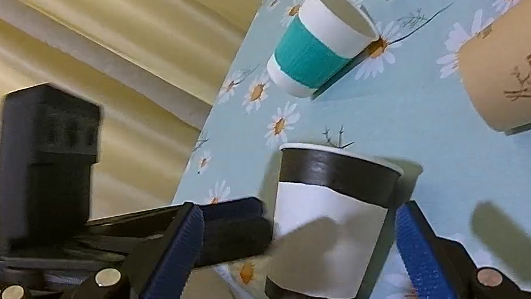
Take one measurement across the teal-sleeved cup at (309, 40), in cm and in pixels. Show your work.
Real span ≈ 6.1 cm
Edges: (289, 26), (345, 65)
Span in the image = sqrt((345 - 289)^2 + (65 - 26)^2) = 68 px
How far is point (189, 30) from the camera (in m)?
1.011
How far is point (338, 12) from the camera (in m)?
0.285
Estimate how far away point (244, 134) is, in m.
0.437
